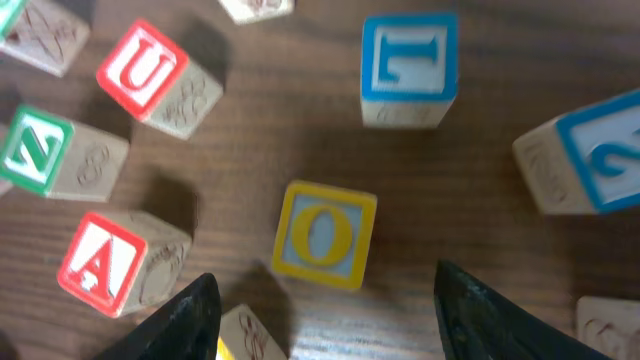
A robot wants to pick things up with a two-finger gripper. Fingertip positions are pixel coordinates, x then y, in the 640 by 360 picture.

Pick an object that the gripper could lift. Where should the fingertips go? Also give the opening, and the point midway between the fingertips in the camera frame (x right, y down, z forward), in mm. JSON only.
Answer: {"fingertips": [[267, 220], [401, 245]], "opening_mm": 52, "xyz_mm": [6, 21, 125]}

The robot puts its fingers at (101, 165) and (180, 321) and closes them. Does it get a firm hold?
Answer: No

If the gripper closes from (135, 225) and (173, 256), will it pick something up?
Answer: No

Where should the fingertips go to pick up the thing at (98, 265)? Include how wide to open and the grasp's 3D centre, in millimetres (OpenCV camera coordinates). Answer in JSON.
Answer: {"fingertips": [[122, 334], [167, 182]], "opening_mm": 66, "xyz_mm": [-73, 33, 137]}

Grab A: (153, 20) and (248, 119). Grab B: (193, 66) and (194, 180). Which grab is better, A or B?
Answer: A

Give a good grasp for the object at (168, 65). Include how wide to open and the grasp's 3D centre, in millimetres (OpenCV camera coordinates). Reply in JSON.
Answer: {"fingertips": [[134, 150], [218, 34]], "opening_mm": 64, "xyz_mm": [-63, -39, 144]}

